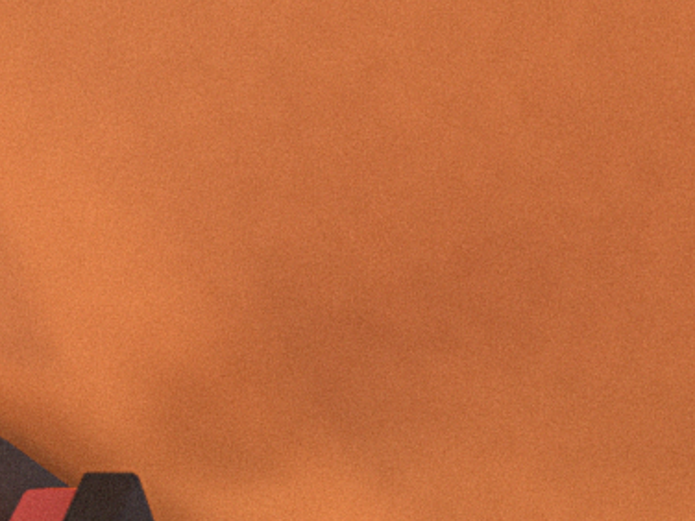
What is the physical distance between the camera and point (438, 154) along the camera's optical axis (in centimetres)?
9.5

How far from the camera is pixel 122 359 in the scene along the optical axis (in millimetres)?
118

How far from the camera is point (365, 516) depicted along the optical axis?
5.12 inches

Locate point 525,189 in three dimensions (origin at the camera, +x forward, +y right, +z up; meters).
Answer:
(0.096, 0.017, 0.007)

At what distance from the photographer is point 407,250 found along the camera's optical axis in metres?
0.10

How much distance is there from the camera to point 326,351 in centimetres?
11.3

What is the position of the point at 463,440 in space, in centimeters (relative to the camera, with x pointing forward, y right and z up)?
(11.9, 1.4, -2.2)

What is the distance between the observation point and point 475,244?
101mm

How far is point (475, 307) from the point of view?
0.11 metres

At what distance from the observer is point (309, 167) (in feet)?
0.32

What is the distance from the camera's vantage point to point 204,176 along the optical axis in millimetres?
101
